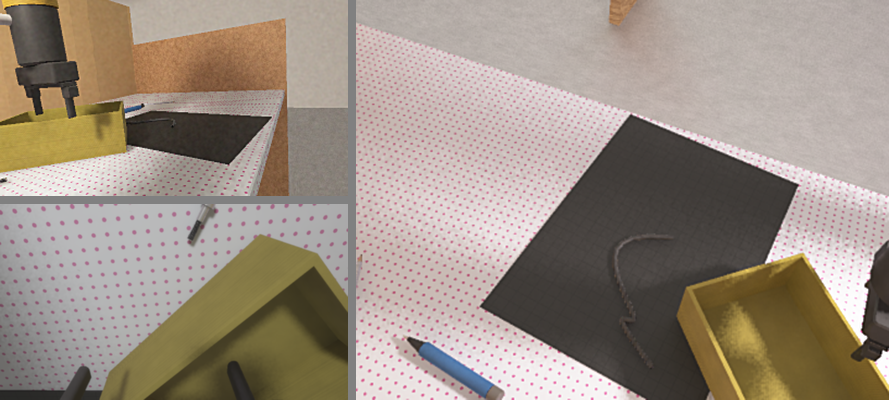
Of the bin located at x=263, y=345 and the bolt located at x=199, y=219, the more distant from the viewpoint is the bin.
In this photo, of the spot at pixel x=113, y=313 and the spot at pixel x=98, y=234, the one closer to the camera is the spot at pixel x=98, y=234.
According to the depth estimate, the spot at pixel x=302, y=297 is 0.194 metres from the camera.
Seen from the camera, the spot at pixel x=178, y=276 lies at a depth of 0.187 metres.
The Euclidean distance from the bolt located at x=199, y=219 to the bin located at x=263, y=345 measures 0.146 metres.
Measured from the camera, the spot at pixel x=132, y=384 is 0.167 metres away.
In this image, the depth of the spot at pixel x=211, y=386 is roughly 0.242 metres.
